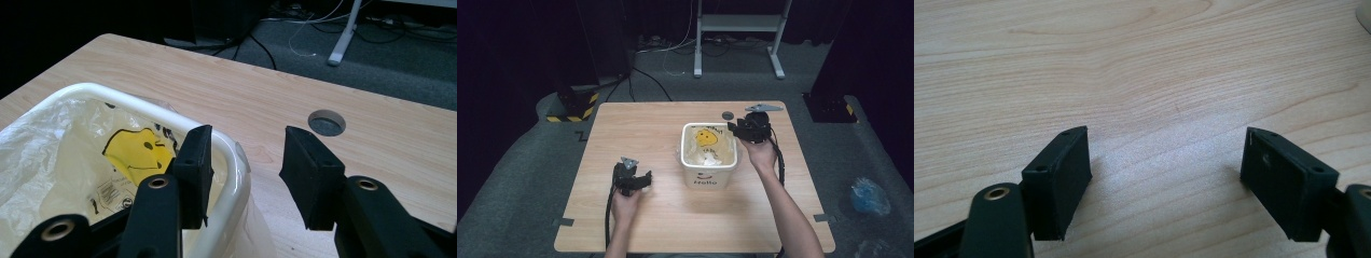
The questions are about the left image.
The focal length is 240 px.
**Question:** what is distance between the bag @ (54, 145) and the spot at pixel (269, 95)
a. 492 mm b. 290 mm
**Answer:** b

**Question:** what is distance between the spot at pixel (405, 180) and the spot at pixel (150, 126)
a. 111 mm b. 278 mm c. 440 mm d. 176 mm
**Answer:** b

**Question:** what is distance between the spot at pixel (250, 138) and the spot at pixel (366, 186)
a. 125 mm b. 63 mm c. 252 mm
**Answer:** c

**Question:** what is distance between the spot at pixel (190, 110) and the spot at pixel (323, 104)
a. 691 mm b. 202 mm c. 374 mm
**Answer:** b

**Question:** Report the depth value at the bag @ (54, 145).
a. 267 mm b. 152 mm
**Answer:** b

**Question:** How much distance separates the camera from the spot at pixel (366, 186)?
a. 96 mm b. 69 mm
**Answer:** b

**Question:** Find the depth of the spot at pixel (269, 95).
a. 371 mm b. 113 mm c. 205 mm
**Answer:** a

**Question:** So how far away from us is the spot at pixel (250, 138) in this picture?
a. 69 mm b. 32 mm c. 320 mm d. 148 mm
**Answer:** c

